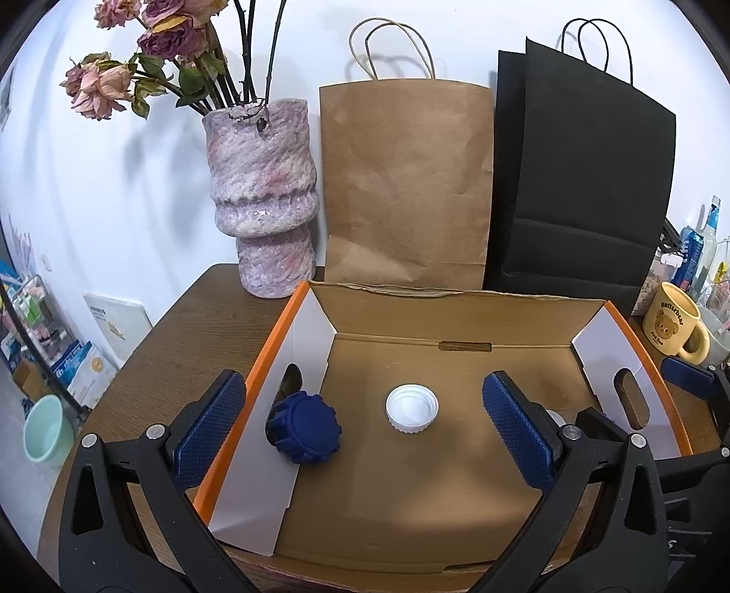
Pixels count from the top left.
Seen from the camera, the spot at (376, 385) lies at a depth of 0.237 m.
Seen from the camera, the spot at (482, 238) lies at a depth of 0.303 m.
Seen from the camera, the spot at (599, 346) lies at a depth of 0.212 m.
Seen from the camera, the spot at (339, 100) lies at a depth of 0.270 m.
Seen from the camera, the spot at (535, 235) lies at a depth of 0.254 m.
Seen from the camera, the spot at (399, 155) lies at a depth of 0.280 m.
